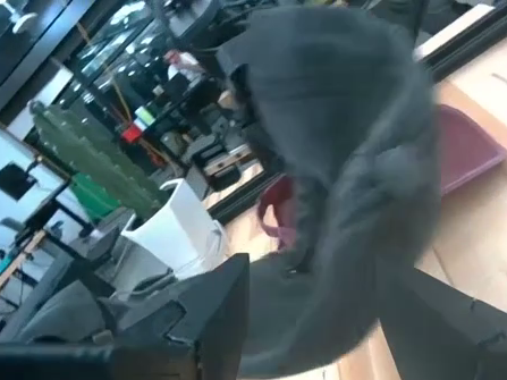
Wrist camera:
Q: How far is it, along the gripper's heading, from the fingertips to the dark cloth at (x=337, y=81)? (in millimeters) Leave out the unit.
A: 88
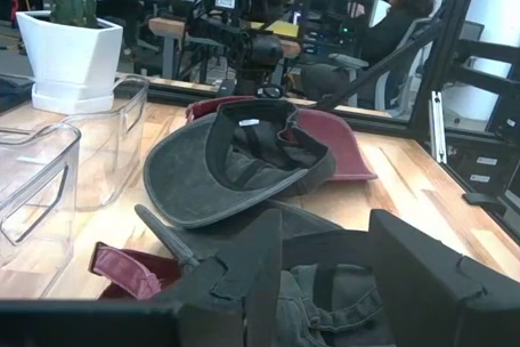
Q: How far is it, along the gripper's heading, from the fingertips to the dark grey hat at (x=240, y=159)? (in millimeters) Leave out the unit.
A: 361
